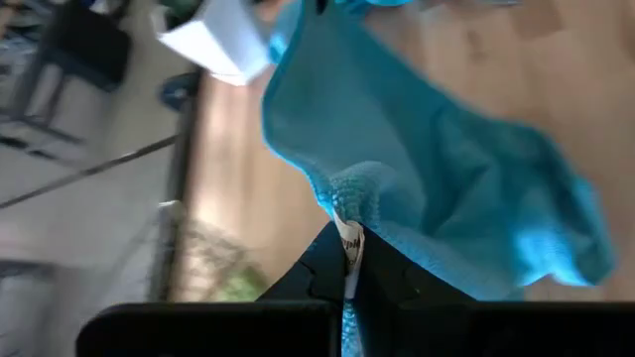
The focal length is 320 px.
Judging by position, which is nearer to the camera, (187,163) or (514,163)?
(514,163)

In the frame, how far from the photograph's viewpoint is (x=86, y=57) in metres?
2.689

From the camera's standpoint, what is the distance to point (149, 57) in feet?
9.499

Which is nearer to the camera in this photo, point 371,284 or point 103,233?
point 371,284

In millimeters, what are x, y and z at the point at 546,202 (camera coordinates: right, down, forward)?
(177, 17, 249)

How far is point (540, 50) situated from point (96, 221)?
9.272ft

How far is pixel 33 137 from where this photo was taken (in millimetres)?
2990

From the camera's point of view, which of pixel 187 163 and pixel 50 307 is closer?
pixel 187 163

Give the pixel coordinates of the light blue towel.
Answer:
(456, 178)

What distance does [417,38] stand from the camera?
402 millimetres

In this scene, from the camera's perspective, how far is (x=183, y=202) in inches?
20.77

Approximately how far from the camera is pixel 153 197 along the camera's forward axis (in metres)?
2.130

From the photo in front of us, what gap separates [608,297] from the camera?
234 millimetres

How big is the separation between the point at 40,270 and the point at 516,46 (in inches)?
132.70

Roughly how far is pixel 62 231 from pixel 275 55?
297.3 centimetres

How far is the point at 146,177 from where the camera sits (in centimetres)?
225.6

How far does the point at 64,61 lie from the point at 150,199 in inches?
62.69

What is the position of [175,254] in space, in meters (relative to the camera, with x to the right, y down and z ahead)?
(-0.222, 0.112, 0.490)
